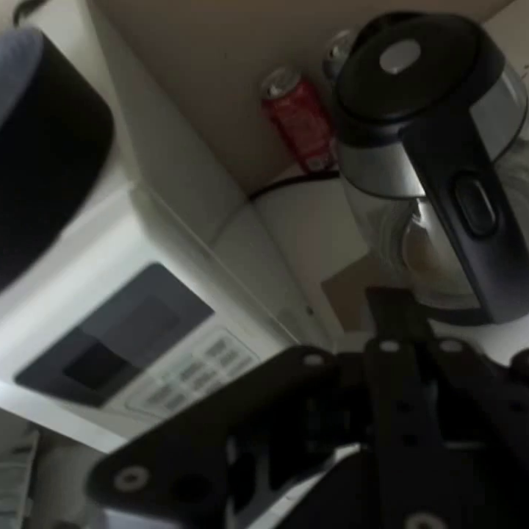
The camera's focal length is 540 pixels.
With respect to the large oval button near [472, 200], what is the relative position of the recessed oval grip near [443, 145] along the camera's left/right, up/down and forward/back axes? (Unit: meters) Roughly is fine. left by 0.02 m, then up by 0.03 m, then back by 0.00 m
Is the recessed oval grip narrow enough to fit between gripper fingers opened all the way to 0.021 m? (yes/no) no
